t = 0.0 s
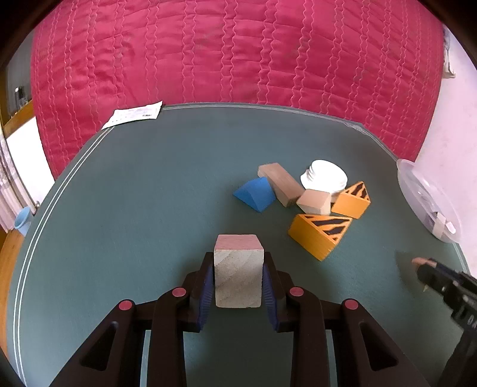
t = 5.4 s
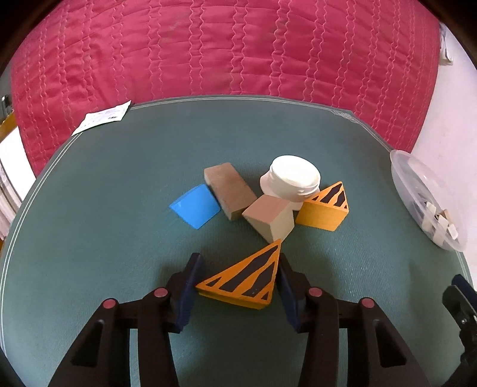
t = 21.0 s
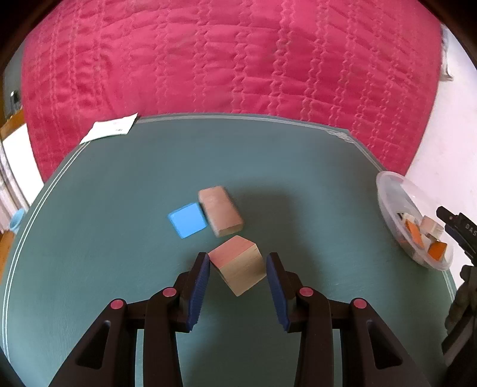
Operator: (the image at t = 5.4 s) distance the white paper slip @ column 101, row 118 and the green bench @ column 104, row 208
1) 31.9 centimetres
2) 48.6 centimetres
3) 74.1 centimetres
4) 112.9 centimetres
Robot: 1) 31.9 centimetres
